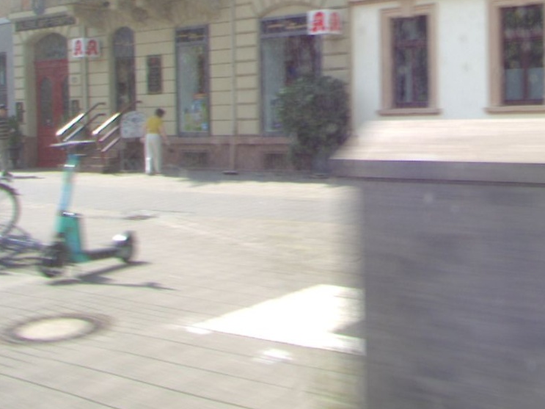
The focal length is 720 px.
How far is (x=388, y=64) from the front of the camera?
15310 mm

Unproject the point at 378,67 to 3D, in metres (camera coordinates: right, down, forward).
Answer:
(2.32, -2.88, 15.53)

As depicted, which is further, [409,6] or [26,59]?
[26,59]

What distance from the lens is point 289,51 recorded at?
18395 mm

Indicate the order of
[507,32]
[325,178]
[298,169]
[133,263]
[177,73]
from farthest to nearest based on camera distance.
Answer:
[177,73], [298,169], [325,178], [507,32], [133,263]

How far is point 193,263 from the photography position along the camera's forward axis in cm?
770

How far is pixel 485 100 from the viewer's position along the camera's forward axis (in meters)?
13.9

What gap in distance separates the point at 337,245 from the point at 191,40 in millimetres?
12172

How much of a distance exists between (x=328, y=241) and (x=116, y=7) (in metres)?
13.0

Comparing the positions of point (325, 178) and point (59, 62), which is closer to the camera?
point (325, 178)

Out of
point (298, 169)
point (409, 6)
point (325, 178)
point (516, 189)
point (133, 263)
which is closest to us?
point (516, 189)

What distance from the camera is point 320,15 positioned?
50.6ft

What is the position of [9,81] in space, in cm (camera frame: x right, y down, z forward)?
(-829, -384, 2479)

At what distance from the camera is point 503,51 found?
1366 centimetres

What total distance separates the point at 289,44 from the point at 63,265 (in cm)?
1231

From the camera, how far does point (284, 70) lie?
1804 cm

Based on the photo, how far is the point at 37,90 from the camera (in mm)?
24054

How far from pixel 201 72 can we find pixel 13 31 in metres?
7.70

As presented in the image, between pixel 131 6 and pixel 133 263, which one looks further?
pixel 131 6

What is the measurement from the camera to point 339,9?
1585cm

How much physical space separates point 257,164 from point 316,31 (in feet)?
12.4

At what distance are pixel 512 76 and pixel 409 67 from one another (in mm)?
2650

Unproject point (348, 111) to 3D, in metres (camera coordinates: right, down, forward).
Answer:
(1.67, -1.98, 15.85)
